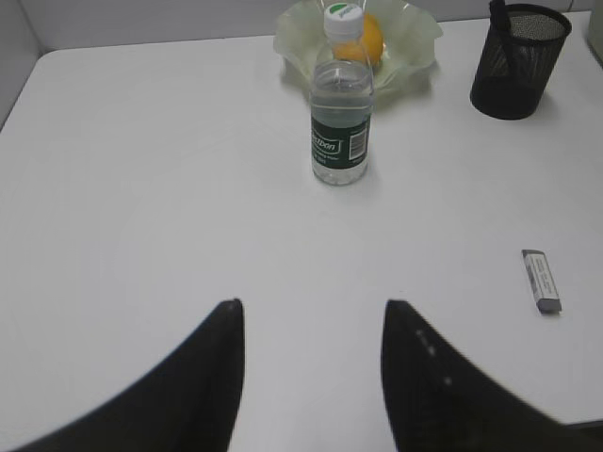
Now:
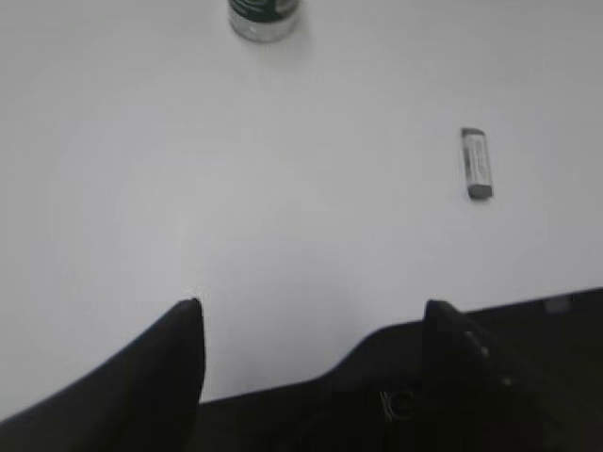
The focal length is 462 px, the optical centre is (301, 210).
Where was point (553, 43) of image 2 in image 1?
[602, 180]
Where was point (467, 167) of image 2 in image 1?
[533, 283]
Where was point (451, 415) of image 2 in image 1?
on the gripper
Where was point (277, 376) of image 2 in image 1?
out of view
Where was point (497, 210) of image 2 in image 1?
[567, 324]
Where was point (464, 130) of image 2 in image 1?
[524, 251]
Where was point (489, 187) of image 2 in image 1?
[557, 301]
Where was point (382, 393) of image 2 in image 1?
out of view
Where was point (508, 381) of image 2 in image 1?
on the gripper
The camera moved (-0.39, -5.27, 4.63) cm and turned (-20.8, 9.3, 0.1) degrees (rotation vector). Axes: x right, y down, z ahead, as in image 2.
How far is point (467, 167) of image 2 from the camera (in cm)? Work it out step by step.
In image 1: (533, 283)
Lens distortion: small
Corrected for the turn = (533, 283) rotated by (20.8, -9.3, -0.1) degrees = (447, 113)
Shift in y = 113 - 167 = -54 px
Pixels from centre = 113 - 210 = -97 px
Depth = (focal length * move down - pixels from centre * move ahead) / shift = (462 * (-5.27) - (-97) * 4.63) / (-54) = (-2434.74 - (-449.11)) / (-54) = -1985.63 / (-54) = 36.8 cm
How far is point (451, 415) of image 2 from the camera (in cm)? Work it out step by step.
In image 1: it moves with the camera, so can't triangulate
Estimated depth ~ 9.9 cm
